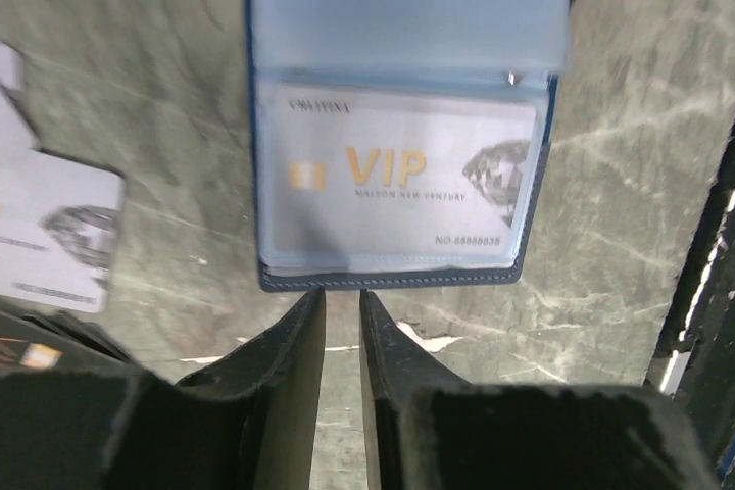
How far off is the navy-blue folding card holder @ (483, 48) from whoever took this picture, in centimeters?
Roughly 13.9 cm
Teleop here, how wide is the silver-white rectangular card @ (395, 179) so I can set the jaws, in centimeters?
Roughly 5.8 cm
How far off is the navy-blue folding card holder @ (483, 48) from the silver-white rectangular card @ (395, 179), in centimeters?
Roughly 4.9 cm
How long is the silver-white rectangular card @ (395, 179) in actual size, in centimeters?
Roughly 9.4 cm
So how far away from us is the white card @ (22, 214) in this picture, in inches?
Roughly 5.6 in
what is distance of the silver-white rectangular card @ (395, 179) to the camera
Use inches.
Roughly 5.8 in
